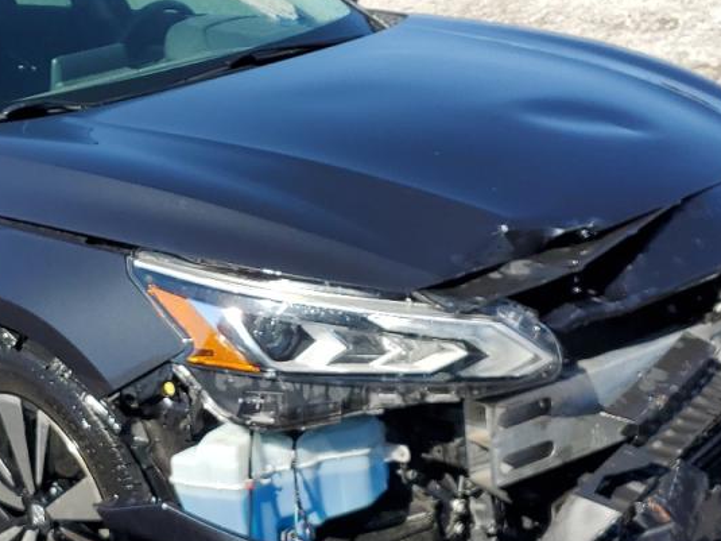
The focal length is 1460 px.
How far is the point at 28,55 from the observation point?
360cm

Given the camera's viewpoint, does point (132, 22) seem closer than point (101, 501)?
No

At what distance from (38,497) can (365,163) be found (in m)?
0.98

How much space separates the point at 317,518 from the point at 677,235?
0.88 metres

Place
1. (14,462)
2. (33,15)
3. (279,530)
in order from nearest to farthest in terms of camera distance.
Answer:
(279,530)
(14,462)
(33,15)

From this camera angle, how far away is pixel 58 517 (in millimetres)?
2994

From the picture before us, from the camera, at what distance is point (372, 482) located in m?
2.61

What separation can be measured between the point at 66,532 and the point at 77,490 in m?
0.13

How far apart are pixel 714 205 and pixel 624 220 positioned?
278mm

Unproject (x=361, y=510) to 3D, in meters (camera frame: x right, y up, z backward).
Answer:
(0.00, -0.42, -2.61)

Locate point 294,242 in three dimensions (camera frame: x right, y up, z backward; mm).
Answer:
(-119, 51, -2625)

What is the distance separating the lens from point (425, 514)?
2.63 meters

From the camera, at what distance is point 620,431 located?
2.68m

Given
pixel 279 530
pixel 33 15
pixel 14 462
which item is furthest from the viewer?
pixel 33 15

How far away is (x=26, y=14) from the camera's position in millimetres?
3726

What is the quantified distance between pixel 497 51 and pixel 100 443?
5.23 ft

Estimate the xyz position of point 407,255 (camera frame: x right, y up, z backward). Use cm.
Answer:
(8, 3, -260)

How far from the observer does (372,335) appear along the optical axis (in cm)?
254

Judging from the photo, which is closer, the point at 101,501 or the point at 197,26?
the point at 101,501

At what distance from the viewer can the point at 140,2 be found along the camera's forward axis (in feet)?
12.9

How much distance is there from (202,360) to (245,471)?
0.69 ft

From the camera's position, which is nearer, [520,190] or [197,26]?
[520,190]

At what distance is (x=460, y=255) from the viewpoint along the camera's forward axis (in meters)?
2.61
